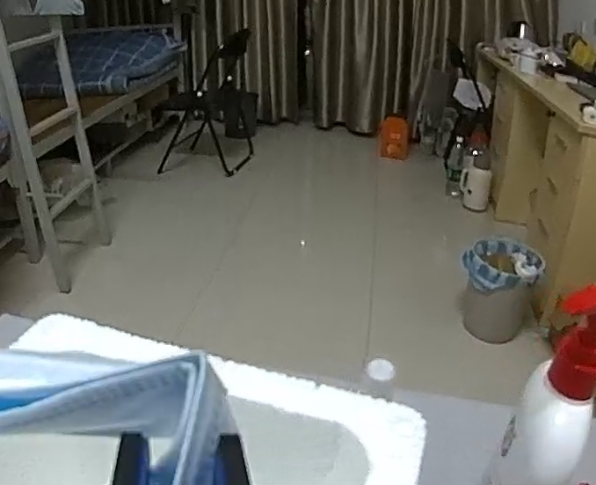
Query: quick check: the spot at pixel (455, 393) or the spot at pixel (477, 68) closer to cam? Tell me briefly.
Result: the spot at pixel (455, 393)
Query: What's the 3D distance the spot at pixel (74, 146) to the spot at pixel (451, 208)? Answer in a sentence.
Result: I'd say 178 cm.
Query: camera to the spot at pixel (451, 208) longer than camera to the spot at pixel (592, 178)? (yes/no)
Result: Yes
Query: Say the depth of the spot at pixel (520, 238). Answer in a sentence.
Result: The depth is 236 cm.
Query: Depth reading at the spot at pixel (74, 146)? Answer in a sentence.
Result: It's roughly 213 cm from the lens.
